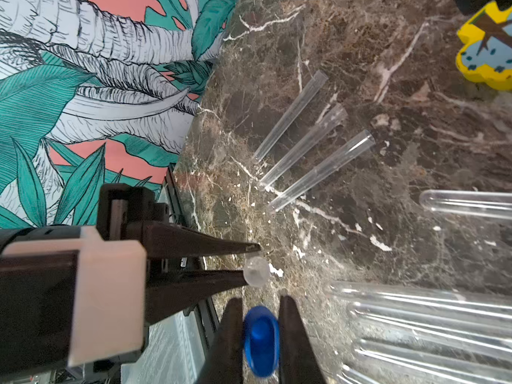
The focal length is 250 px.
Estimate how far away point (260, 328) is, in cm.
8.6
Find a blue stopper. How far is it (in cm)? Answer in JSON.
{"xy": [261, 330], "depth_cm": 8.6}
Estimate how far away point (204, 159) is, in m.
0.545
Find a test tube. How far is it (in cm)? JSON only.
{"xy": [336, 115], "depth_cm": 27.0}
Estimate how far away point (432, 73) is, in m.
0.203
